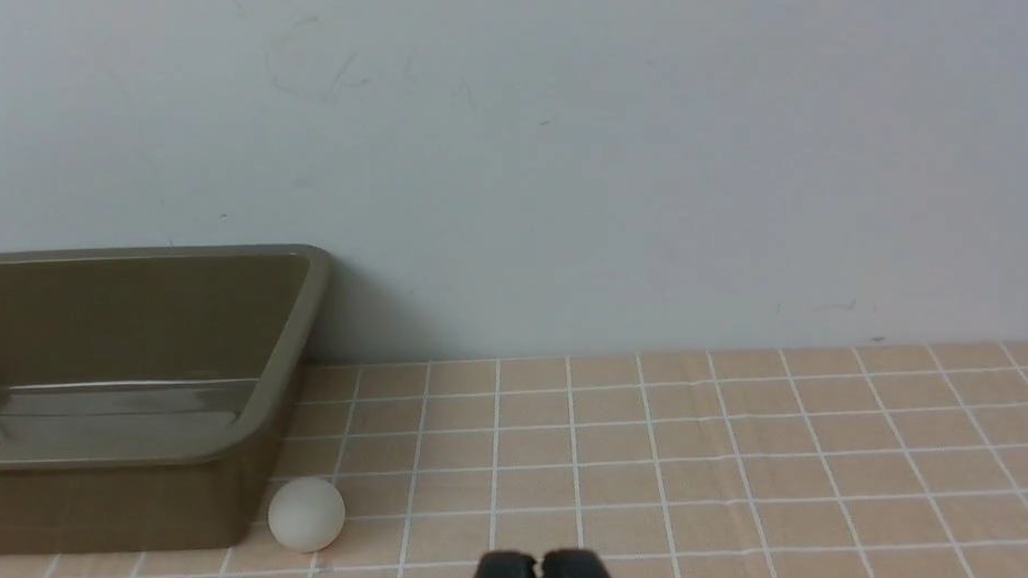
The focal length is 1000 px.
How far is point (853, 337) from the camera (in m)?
0.68
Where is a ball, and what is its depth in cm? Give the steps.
Location: (309, 508)
Edges: (268, 514), (343, 514)
Size in pixels = 343 − 268 = 75 px
True size ≈ 3.9 cm
Depth = focal length × true size / size in pixels = 1000 × 3.9 / 75 = 52.0 cm
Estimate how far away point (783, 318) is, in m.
0.67
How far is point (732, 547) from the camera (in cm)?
52.1
